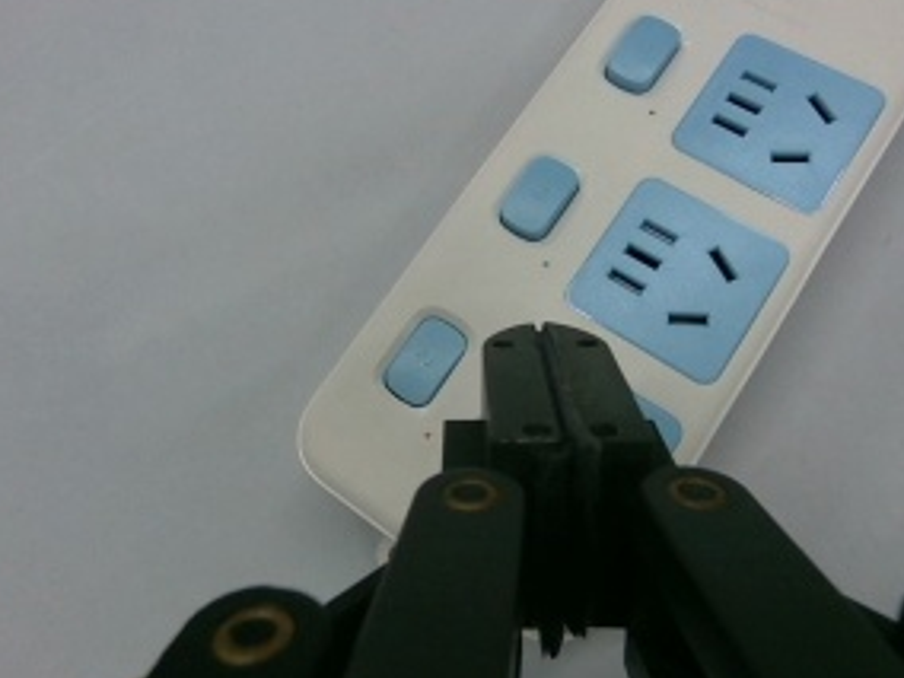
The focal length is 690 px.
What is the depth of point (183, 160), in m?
0.20
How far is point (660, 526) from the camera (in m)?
0.07
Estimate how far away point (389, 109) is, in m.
0.20
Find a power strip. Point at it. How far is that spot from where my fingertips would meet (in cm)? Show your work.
Where the fingertips would meet: at (543, 380), depth ≈ 11.4 cm
Power strip: at (638, 205), depth ≈ 14.5 cm
Ahead = object depth - fingertip depth = 14.5 - 11.4 = 3.1 cm
Right of the fingertips ≈ 2.3 cm
Down from the fingertips ≈ -3.5 cm
Straight-line distance = √(ahead² + right² + down²) = √(3.1² + 2.3² + (-3.5)²) = 5.2 cm
